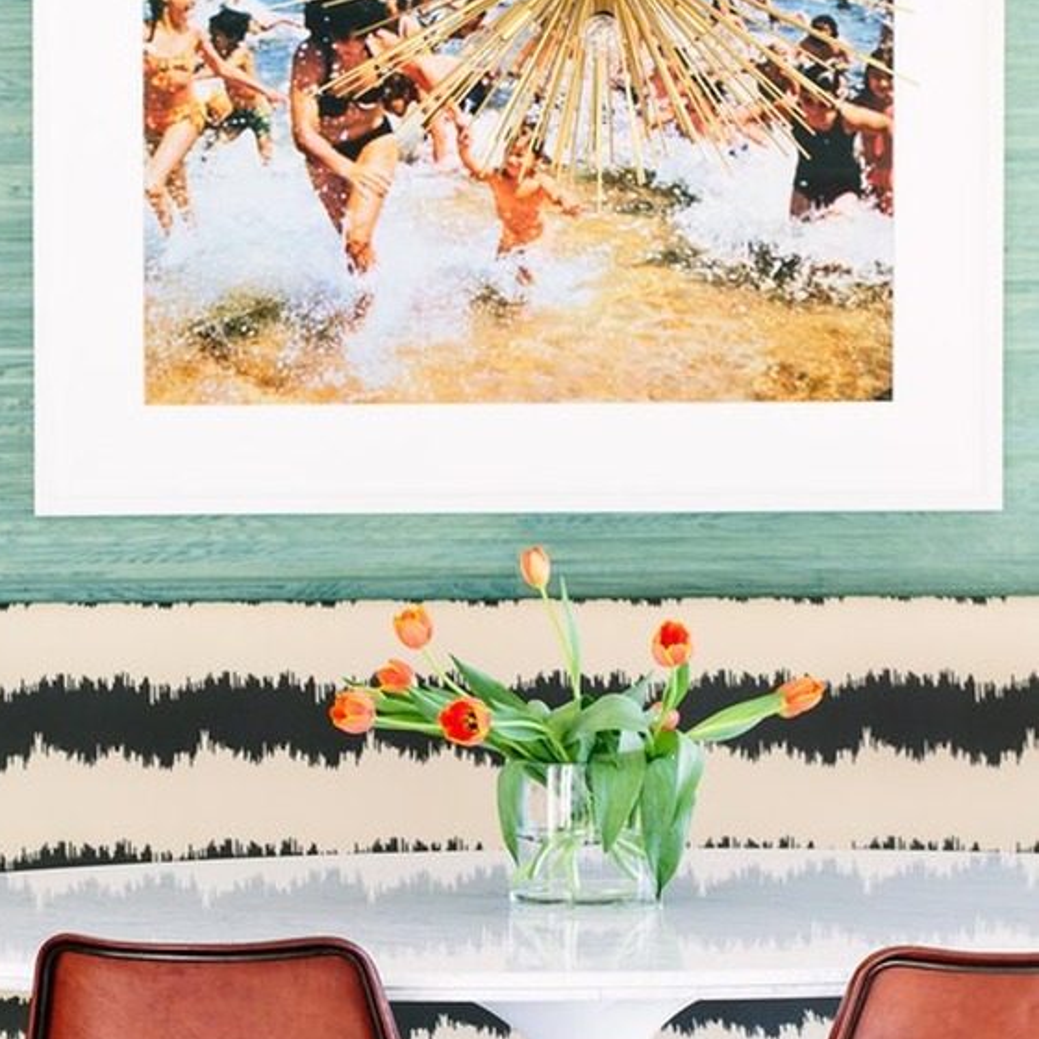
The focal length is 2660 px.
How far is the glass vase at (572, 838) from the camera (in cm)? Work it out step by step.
Opposite edges: (510, 877), (653, 877)
True size ~ 15.7 cm
Size in the image = 653 - 510 = 143 px
Depth = focal length * true size / size in the image = 2660 * 15.7 / 143 = 292.0 cm
